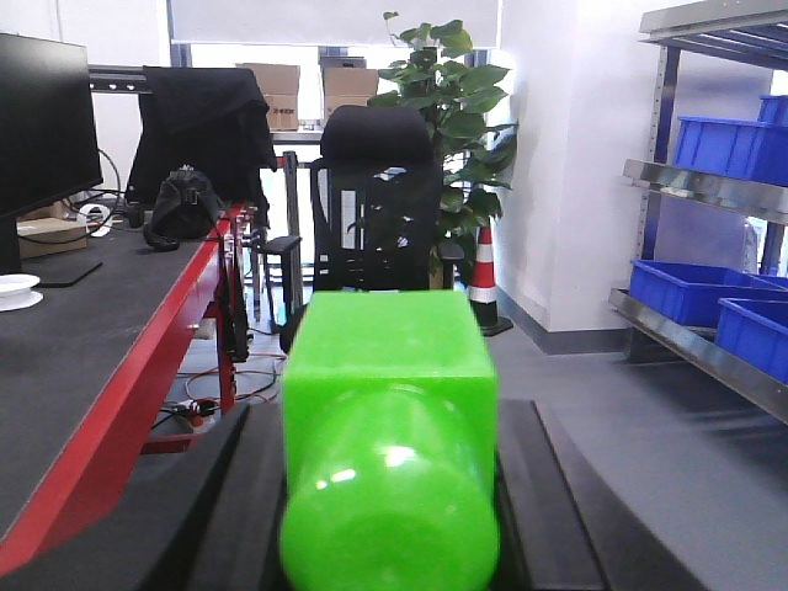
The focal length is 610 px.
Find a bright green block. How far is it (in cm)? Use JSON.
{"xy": [388, 406], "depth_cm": 8.3}
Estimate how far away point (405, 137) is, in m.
2.09
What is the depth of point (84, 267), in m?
1.28
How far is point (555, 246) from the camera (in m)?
2.51
